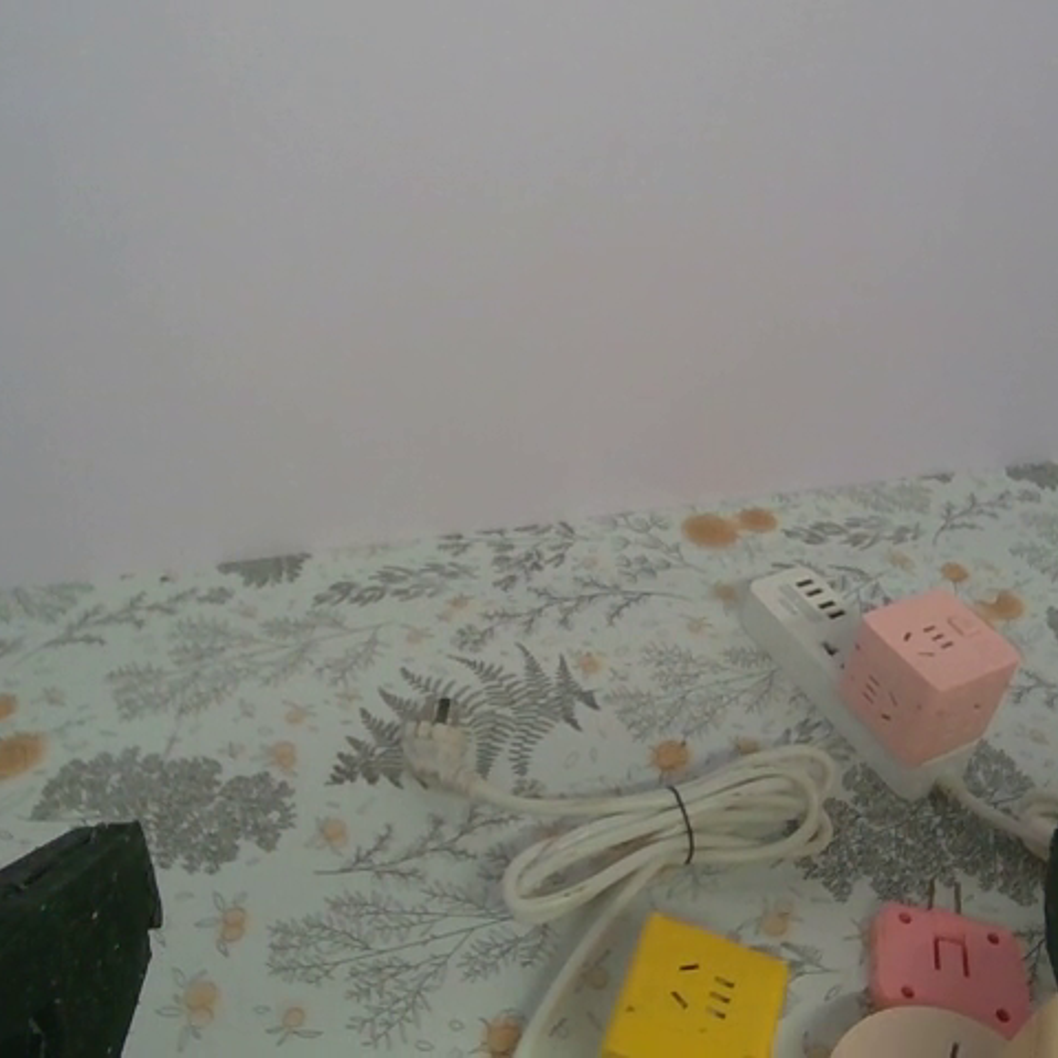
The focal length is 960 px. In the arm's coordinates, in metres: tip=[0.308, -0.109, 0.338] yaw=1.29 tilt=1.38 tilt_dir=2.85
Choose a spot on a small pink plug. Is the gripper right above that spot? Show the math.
Small pink plug: at (944, 957)
Going straight down, the gripper lands: below the picture
Offset right in the picture ≈ 0.183 m
Offset up in the picture ≈ 0.174 m
Picture right, in the arm's axes = (cos(yaw), sin(yaw)) = (cos(1.29), sin(1.29)) = (0.277, 0.961)
Picture up, in the arm's axes = (-sin(yaw), cos(yaw)) = (-0.961, 0.277)
Move = offset right * picture right + offset up * picture up = 0.183 * (0.277, 0.961) + 0.174 * (-0.961, 0.277) = (-0.117, 0.224) m
Target = tip + move = (0.308, -0.109) + (-0.117, 0.224) = (0.191, 0.115) m
Length of the move = sqrt((-0.117)^2 + 0.224^2) = 0.253 m
Lined up (within 0.02 m)? 0.253 >= 0.02, so no
